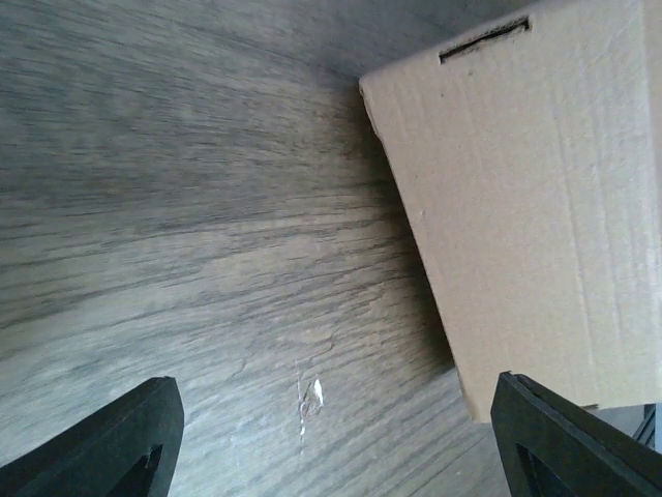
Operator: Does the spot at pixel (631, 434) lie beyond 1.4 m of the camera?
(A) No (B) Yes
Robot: (A)
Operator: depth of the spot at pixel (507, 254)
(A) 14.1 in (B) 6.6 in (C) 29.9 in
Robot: (B)
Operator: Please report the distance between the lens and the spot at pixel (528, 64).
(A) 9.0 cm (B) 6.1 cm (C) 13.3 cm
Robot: (C)
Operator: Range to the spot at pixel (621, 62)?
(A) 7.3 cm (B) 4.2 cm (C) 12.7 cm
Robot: (C)
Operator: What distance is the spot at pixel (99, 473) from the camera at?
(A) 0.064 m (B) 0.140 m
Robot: (A)
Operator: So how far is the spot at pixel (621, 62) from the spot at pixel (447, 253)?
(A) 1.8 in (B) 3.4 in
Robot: (B)
